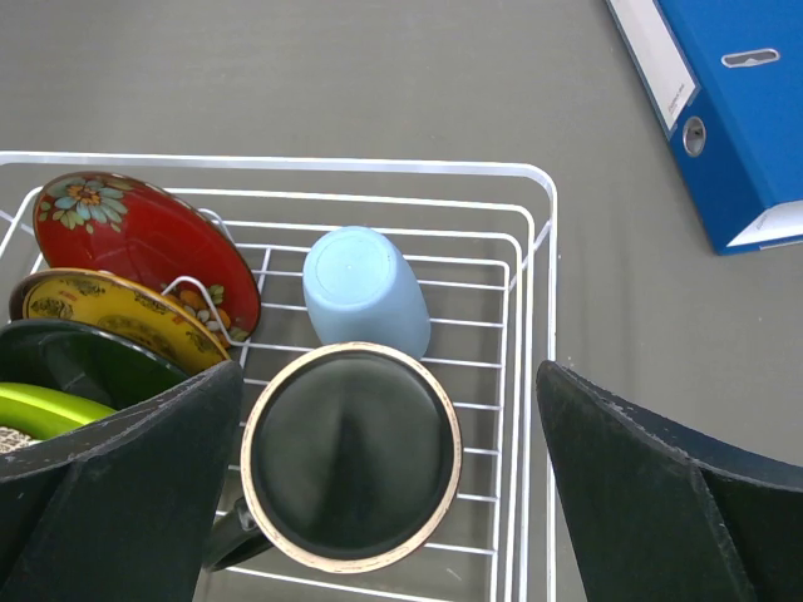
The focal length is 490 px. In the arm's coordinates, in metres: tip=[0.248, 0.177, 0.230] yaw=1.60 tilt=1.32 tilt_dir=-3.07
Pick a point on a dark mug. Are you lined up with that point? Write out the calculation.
Dark mug: pixel (349, 457)
Where the gripper would land if lowered vertically: (413, 423)
Error right in the image ~ -0.028 m
Error up in the image ~ -0.014 m
Image right, in the arm's axes = (cos(yaw), sin(yaw)) = (cos(1.60), sin(1.60)) = (-0.029, 1.000)
Image up, in the arm's axes = (-sin(yaw), cos(yaw)) = (-1.000, -0.029)
Move = error right * image right + error up * image up = -0.028 * (-0.029, 1.000) + (-0.014) * (-1.000, -0.029) = (0.015, -0.028) m
New position = tip + move = (0.248, 0.177) + (0.015, -0.028) = (0.263, 0.149) m
Length of the move = sqrt(0.015**2 + (-0.028)**2) = 0.032 m
Lined up (within 0.02 m)? 0.032 >= 0.02, so no
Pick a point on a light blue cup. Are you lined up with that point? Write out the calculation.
Light blue cup: pixel (364, 291)
Where the gripper would land if lowered vertically: (413, 423)
Error right in the image ~ -0.025 m
Error up in the image ~ 0.067 m
Image right, in the arm's axes = (cos(yaw), sin(yaw)) = (cos(1.60), sin(1.60)) = (-0.029, 1.000)
Image up, in the arm's axes = (-sin(yaw), cos(yaw)) = (-1.000, -0.029)
Move = error right * image right + error up * image up = -0.025 * (-0.029, 1.000) + 0.067 * (-1.000, -0.029) = (-0.066, -0.027) m
New position = tip + move = (0.248, 0.177) + (-0.066, -0.027) = (0.182, 0.150) m
Length of the move = sqrt((-0.066)**2 + (-0.027)**2) = 0.071 m
Lined up (within 0.02 m)? 0.071 >= 0.02, so no
